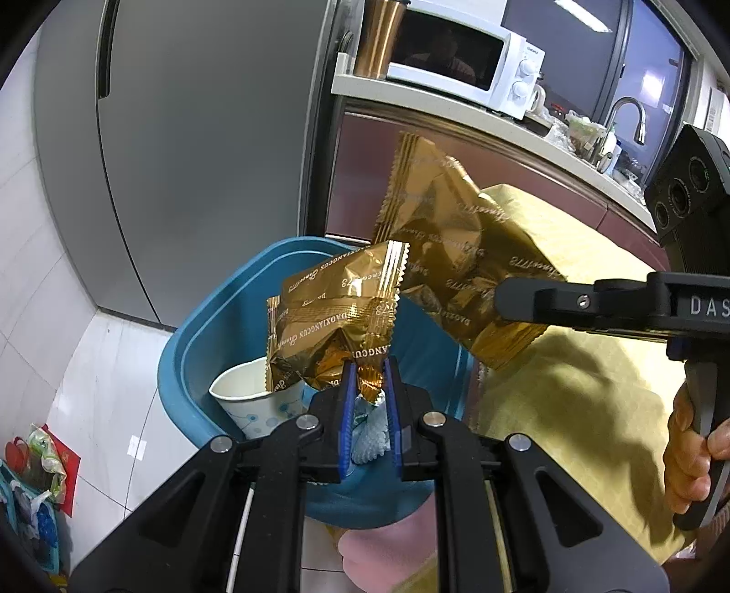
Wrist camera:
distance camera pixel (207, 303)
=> Pixel (207, 303) has a depth from the camera of 17.6 cm.
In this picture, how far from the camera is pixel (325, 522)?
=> The depth of pixel (325, 522) is 10.4 cm.
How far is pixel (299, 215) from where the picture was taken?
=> The z-distance from the camera to pixel (299, 215) is 52.1 cm.
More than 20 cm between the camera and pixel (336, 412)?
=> No.
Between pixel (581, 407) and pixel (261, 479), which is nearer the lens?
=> Of pixel (261, 479) and pixel (581, 407), the lower depth value goes to pixel (261, 479).
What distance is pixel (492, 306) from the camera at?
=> In this image, the depth of pixel (492, 306) is roughly 13.0 cm.
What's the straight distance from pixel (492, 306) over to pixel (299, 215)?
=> Going straight from pixel (492, 306) to pixel (299, 215) covers 46.5 cm.
